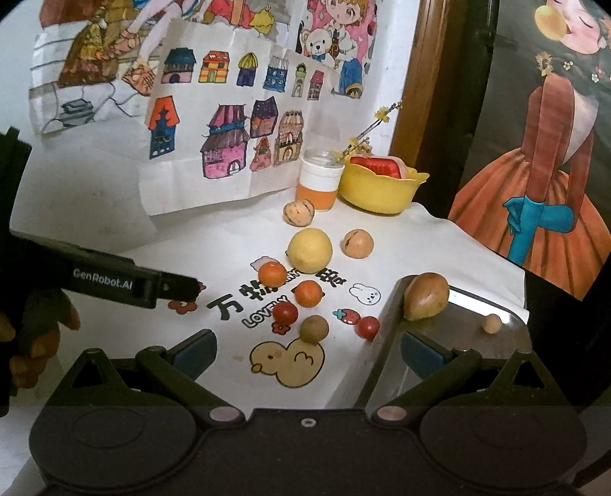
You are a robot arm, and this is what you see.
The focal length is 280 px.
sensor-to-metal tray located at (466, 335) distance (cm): 30.8
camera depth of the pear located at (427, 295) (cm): 30.7
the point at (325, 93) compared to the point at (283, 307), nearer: point at (283, 307)
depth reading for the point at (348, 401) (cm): 21.6
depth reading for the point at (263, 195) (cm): 50.7
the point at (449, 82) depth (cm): 61.8
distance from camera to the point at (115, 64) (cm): 20.1
